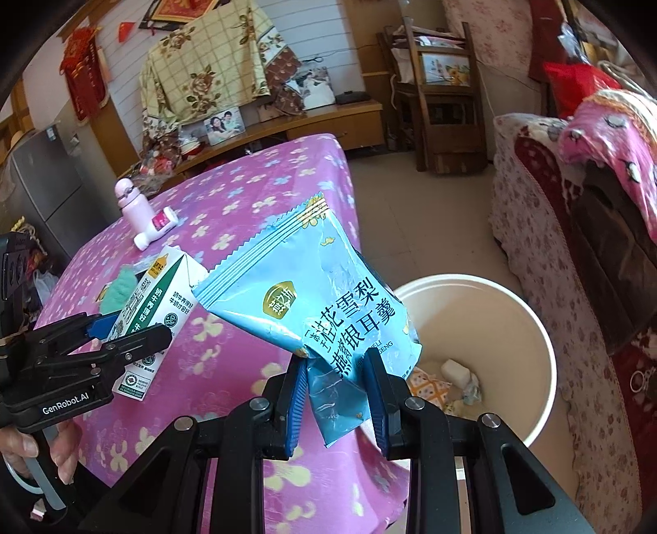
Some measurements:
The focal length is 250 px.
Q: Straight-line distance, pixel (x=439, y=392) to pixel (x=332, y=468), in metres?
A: 0.373 m.
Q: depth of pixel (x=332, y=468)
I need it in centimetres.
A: 14.9 cm.
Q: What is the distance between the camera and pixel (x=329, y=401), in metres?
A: 0.117 m.
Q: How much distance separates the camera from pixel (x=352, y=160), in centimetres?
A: 153.6 cm.
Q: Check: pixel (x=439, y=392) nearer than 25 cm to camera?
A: Nope.
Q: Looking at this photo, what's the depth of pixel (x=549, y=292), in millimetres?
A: 470 mm.
